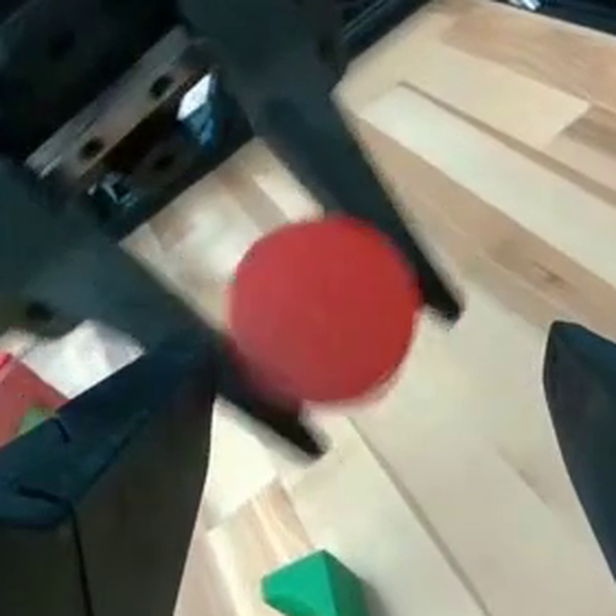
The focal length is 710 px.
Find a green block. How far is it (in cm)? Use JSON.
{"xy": [314, 592], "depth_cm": 26.3}
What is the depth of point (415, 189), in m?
0.439
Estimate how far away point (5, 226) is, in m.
0.125
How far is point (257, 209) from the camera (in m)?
0.511
